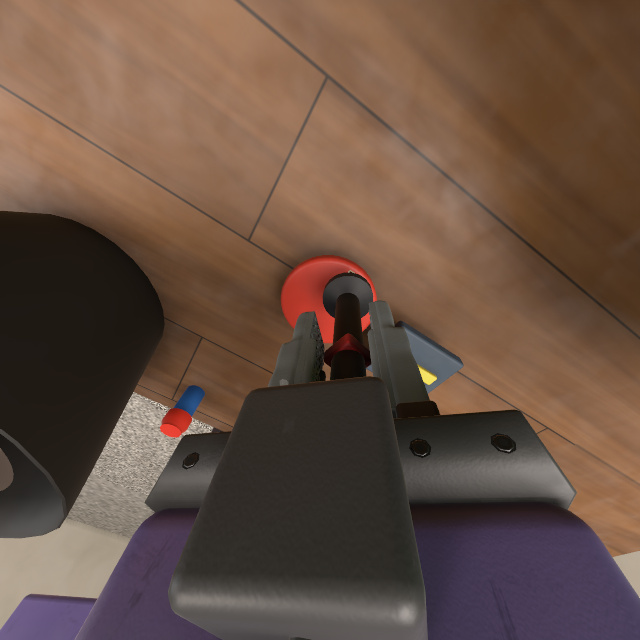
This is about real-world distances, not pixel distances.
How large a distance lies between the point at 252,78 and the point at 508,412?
9.93 inches

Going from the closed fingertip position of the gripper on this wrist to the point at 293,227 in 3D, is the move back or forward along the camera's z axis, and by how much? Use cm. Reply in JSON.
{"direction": "forward", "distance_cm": 8.4}

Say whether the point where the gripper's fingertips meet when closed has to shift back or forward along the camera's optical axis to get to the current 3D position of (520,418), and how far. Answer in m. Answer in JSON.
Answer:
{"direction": "back", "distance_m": 0.095}

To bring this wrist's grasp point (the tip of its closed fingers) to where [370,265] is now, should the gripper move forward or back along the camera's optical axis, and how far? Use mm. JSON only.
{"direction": "forward", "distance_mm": 97}

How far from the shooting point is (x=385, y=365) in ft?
0.33

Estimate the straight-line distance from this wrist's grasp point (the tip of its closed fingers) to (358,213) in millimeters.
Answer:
123

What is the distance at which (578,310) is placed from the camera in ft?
0.85

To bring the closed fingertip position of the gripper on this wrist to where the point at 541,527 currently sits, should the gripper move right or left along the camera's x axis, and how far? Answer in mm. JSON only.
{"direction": "right", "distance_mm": 23}

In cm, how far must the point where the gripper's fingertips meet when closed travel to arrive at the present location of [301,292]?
9.6

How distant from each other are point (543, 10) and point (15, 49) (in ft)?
1.19

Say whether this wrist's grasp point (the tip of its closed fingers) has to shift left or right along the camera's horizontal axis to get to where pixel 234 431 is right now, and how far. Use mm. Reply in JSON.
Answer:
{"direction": "left", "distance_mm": 32}

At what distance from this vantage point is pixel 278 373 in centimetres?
11.1

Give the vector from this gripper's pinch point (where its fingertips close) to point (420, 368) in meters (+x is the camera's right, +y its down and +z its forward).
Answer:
(0.080, 0.042, 0.091)

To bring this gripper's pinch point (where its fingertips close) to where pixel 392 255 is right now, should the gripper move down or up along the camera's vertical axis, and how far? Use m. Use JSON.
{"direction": "up", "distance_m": 0.065}

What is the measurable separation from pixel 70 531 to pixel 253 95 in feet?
15.44

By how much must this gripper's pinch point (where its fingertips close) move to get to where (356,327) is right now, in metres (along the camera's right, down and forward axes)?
(0.007, 0.001, -0.001)

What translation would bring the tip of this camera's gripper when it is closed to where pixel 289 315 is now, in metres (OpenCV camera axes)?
(-0.045, -0.008, 0.099)

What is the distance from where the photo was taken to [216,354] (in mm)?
333

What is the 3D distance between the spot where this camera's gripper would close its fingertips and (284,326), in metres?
0.15

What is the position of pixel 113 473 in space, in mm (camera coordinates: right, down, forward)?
(-1857, 1381, 2353)
